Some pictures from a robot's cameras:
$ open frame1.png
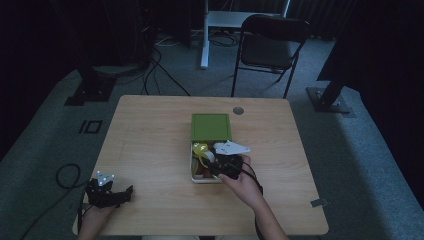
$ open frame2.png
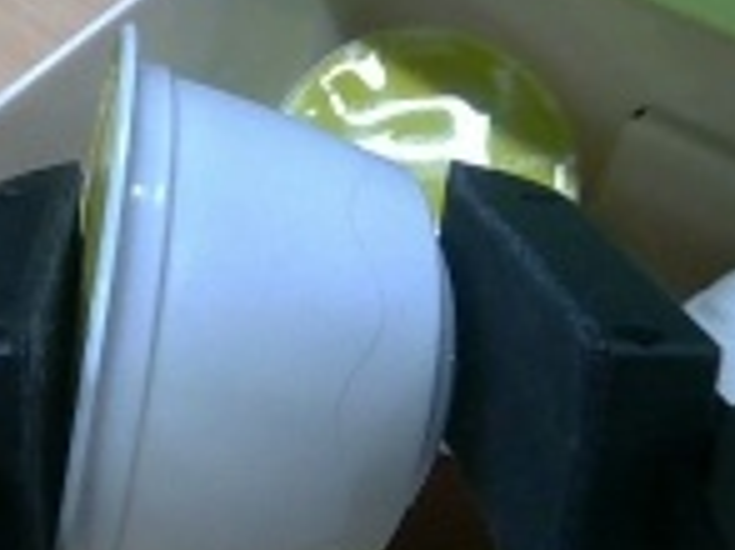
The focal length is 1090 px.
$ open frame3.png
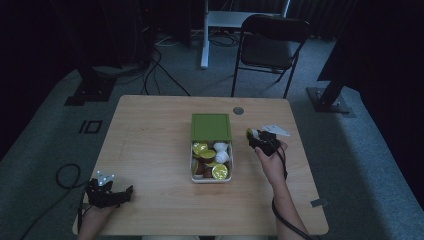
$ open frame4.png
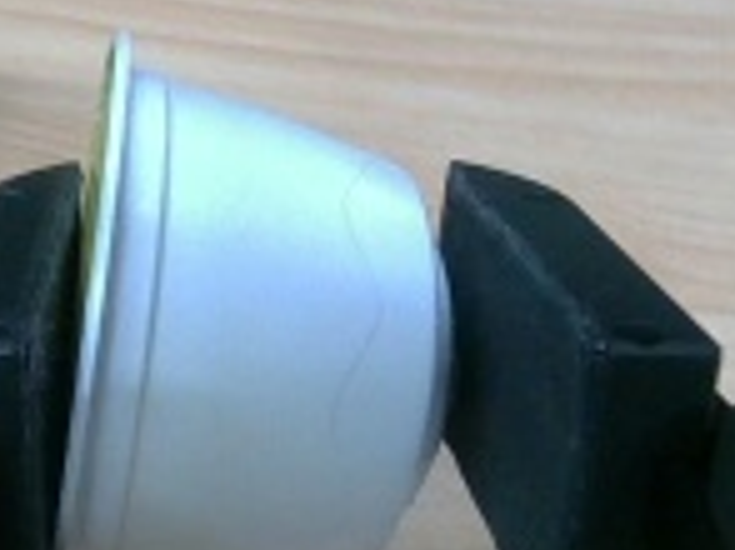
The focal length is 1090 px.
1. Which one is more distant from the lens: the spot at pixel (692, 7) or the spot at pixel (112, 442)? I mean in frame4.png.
That would be the spot at pixel (692, 7).
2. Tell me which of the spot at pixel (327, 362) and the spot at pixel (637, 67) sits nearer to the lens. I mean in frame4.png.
The spot at pixel (327, 362) is nearer the lens.
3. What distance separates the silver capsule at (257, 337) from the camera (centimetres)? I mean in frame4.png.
The silver capsule at (257, 337) sits about 8.5 cm away.
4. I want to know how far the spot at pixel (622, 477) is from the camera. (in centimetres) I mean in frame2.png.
It's 7.9 cm away.
